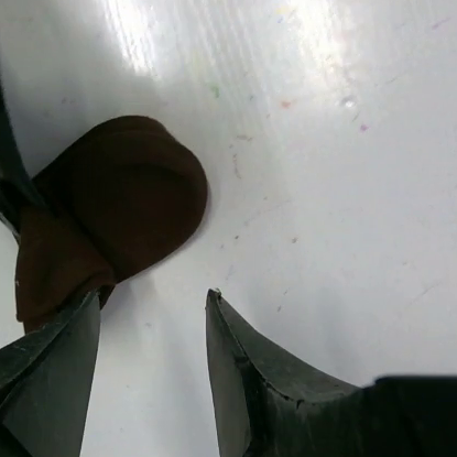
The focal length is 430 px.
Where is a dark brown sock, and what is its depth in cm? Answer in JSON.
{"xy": [127, 188], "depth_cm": 25.0}
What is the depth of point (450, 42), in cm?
20.3
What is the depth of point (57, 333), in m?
0.10
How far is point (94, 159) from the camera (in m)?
0.25
